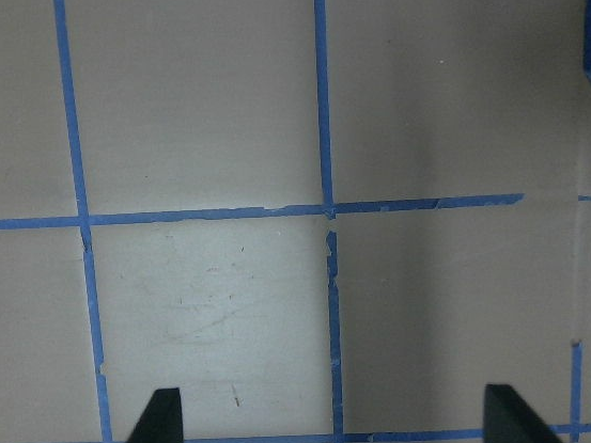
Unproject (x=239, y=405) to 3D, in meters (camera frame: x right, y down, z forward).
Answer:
(-0.057, 0.190, 0.511)

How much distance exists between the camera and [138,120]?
0.469m

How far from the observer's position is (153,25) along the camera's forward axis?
45.5 cm

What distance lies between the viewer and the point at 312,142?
470mm

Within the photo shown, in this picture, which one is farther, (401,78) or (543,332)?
(543,332)

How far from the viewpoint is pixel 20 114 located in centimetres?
46.9

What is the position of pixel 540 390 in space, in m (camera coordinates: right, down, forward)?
(0.248, 0.171, 0.503)

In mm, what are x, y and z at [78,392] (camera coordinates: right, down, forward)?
(-225, 178, 512)

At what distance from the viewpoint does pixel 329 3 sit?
450mm

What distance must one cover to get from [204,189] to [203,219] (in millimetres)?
29

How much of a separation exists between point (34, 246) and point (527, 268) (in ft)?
1.593

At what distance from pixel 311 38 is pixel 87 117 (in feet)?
0.738

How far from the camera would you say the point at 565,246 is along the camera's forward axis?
0.480 metres

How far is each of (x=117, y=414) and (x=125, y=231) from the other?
0.641ft

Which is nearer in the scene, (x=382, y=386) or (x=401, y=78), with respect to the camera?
(x=401, y=78)

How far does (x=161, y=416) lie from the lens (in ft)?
0.419

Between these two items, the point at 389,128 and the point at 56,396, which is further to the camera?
the point at 56,396

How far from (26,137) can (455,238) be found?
0.426m

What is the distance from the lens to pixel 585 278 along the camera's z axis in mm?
484

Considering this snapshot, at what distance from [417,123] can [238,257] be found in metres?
0.215

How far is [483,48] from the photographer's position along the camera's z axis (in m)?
0.454
